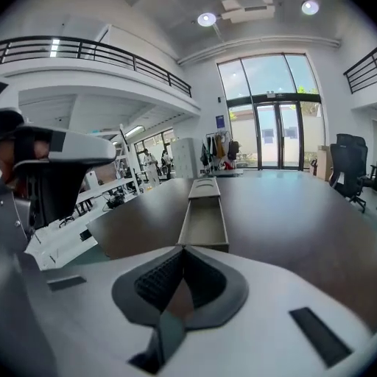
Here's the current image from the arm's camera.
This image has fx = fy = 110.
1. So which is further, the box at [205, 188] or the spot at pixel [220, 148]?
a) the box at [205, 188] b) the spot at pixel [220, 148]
b) the spot at pixel [220, 148]
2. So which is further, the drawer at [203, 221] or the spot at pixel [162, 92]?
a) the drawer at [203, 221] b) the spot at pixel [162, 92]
b) the spot at pixel [162, 92]
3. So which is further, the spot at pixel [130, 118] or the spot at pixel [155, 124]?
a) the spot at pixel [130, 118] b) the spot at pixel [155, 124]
b) the spot at pixel [155, 124]
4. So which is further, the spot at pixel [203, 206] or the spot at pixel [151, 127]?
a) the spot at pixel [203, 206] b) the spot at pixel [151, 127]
b) the spot at pixel [151, 127]
